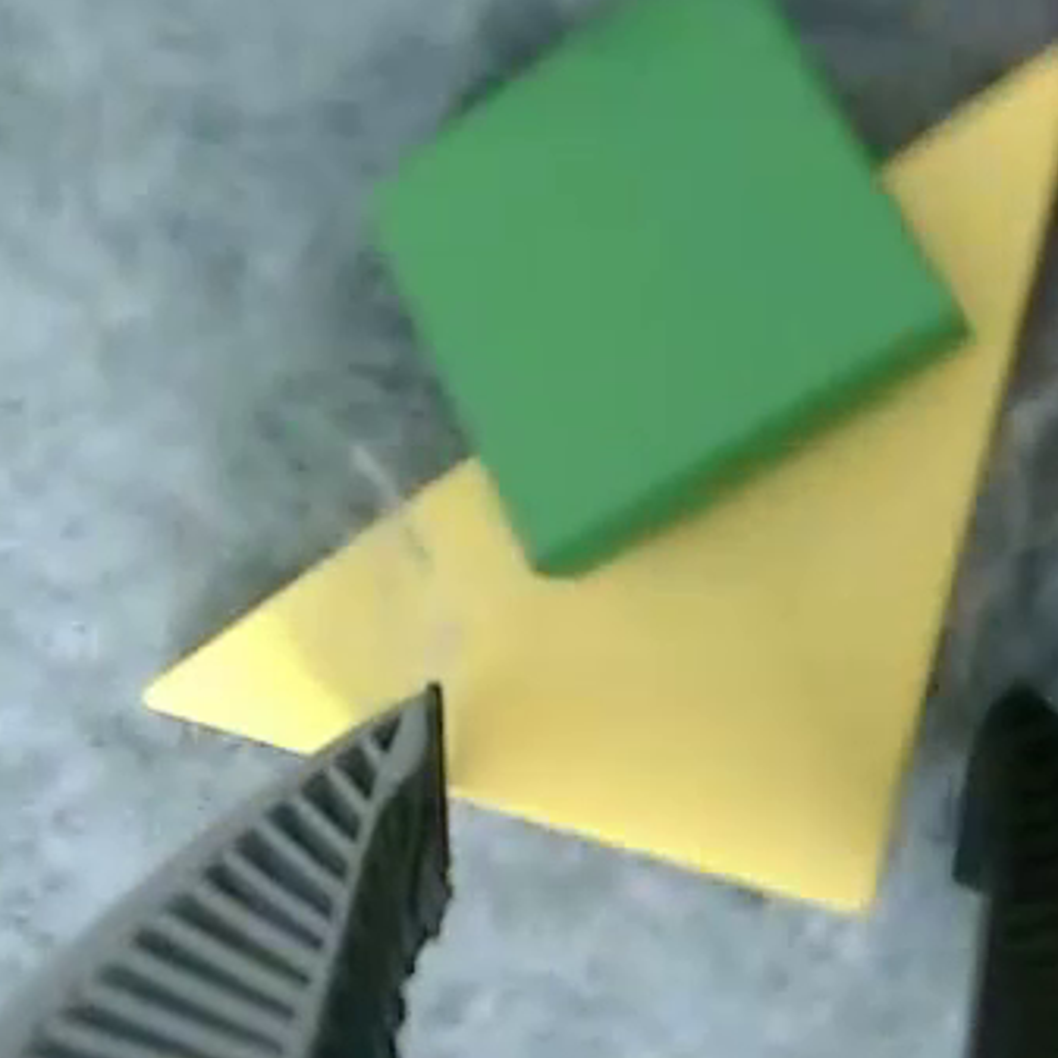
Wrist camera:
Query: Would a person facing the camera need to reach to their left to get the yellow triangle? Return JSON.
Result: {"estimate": "yes"}
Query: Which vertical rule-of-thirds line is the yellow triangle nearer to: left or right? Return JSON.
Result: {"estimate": "right"}
